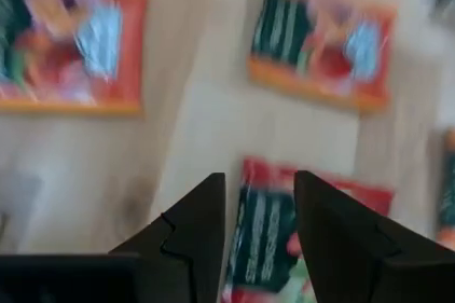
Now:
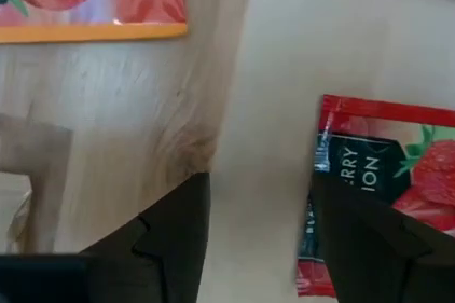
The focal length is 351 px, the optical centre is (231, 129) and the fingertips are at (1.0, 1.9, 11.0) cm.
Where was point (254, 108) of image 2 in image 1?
[185, 167]
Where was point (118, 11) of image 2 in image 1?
[94, 95]
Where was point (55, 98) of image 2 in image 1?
[32, 154]
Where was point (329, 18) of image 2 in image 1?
[237, 110]
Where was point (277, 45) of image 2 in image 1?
[203, 125]
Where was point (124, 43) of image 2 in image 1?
[94, 117]
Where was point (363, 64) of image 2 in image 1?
[260, 141]
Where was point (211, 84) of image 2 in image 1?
[155, 148]
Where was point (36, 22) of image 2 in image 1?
[31, 96]
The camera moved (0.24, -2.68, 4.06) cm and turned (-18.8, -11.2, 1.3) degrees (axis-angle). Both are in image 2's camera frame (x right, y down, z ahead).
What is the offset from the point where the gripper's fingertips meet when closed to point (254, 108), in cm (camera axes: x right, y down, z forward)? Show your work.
Match in image 1: (185, 167)
Lens distortion: small
Corrected for the turn = (185, 167) rotated by (18.8, 11.2, -1.3) degrees = (254, 50)
Disparity in y = 50 - 108 = -58 px
Pixels from centre = 50 - 129 = -79 px
Depth = (focal length × move down - pixels from centre × move ahead) / disparity = (351 × (-2.68) - (-79) × 4.06) / (-58) = (-940.68 - (-320.74)) / (-58) = -619.94 / (-58) = 10.7 cm
Right of the camera = (x - centre x) × depth / focal length = (254 - 231) × 10.7 / 351 = 0.7 cm
Down from the camera = (y - centre y) × depth / focal length = (108 - 129) × 10.7 / 351 = -0.6 cm
From the fingertips = (right, down, depth) - fingertips = (0.7, -0.6, 10.7) - (1.0, 1.9, 11.0) = (-0.3, -2.5, -0.3) cm
Would closing now pinch that exact spot? no
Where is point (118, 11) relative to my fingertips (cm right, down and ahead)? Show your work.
Match in image 1: (94, 95)
Lens distortion: small
Corrected for the turn = (94, 95) rotated by (18.8, 11.2, -1.3) degrees = (158, -22)
Disparity in x = 158 - 118 = 40 px
Pixels from centre = 158 - 231 = -73 px
Depth = (focal length × move right - pixels from centre × move ahead) / disparity = (351 × 0.24 - (-73) × 4.06) / 40 = (84.24 - (-296.38)) / 40 = 380.62 / 40 = 9.5 cm
Right of the camera = (x - centre x) × depth / focal length = (118 - 231) × 9.5 / 351 = -3.1 cm
Down from the camera = (y - centre y) × depth / focal length = (11 - 129) × 9.5 / 351 = -3.2 cm
From the fingertips = (right, down, depth) - fingertips = (-3.1, -3.2, 9.5) - (1.0, 1.9, 11.0) = (-4.1, -5.1, -1.5) cm
Would closing now pinch that exact spot? no
